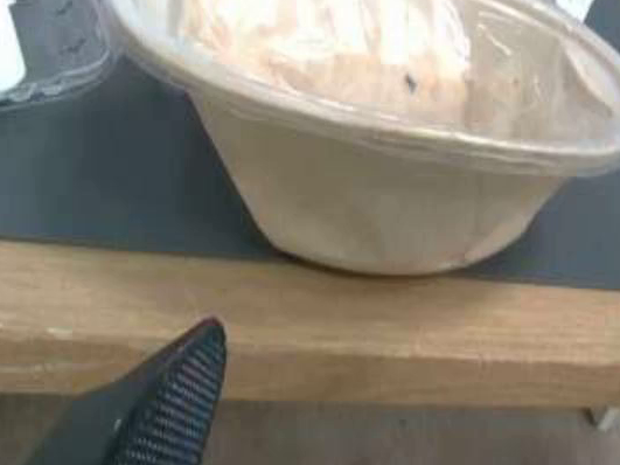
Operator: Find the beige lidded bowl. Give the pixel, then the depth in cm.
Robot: (374, 131), 15.2 cm
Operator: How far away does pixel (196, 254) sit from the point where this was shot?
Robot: About 21.5 cm
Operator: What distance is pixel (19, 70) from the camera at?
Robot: About 27.4 cm
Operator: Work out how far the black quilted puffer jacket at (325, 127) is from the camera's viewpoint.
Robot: Black quilted puffer jacket not visible
